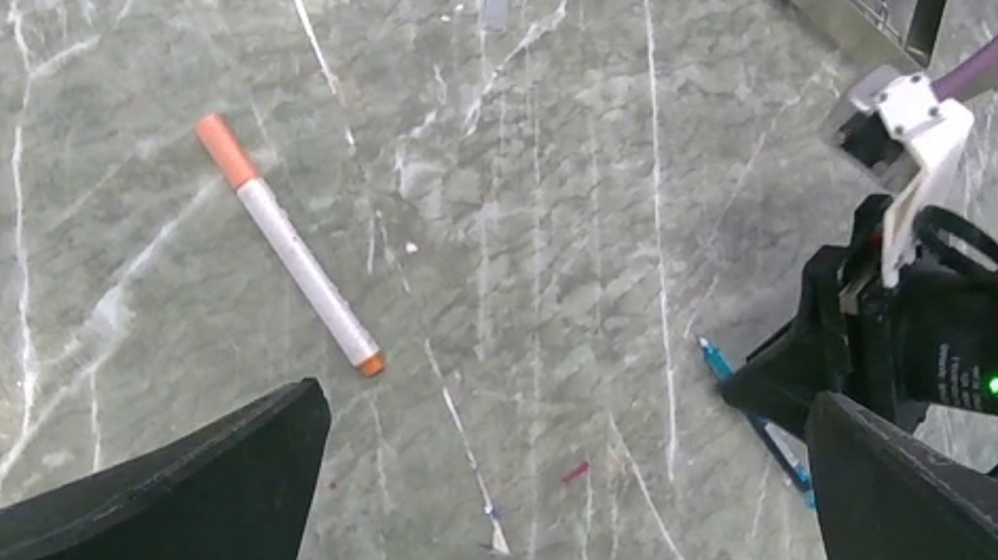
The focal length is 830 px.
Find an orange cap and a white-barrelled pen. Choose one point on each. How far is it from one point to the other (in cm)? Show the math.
Orange cap: pixel (229, 142), depth ≈ 33.4 cm
White-barrelled pen: pixel (303, 267), depth ≈ 34.0 cm
Difference in the image plane ≈ 5.8 cm
Depth difference = 34.0 - 33.4 = 0.6 cm
Total distance = sqrt(difference in the image plane^2 + depth difference^2) = sqrt(5.8^2 + 0.6^2) = 5.8 cm
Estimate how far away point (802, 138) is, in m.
0.53
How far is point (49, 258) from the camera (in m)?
0.30
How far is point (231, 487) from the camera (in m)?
0.11
